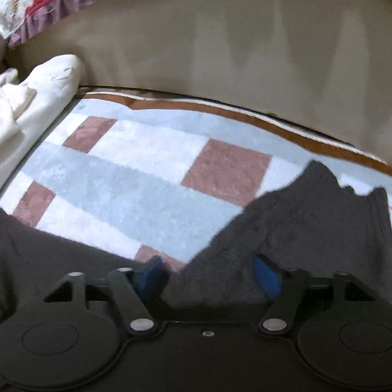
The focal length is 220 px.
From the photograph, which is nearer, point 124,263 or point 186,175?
point 124,263

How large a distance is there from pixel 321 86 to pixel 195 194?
16.3 cm

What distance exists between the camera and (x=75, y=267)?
0.148 m

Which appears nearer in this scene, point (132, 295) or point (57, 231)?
point (132, 295)

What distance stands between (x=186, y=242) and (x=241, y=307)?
0.069 metres

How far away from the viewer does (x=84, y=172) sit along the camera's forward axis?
0.233 meters

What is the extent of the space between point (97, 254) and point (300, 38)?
0.251 m

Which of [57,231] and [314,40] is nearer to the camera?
[314,40]

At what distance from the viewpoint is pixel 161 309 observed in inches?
5.01

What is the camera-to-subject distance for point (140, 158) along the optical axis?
0.228 meters

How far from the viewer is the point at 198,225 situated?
0.582ft

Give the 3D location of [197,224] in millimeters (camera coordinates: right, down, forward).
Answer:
(1, 23, 178)

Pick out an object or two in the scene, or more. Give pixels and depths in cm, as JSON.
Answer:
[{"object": "beige upholstered wall", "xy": [241, 54], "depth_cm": 19.3}, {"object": "raised sweater sleeve", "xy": [316, 217], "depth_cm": 16.3}]

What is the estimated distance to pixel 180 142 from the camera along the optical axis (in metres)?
0.231

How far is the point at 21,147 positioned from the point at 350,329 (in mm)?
409

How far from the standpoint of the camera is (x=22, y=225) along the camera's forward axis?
202 mm

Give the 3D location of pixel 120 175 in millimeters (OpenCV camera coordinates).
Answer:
(-78, -22, 220)

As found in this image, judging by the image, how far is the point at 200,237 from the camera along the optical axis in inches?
6.76
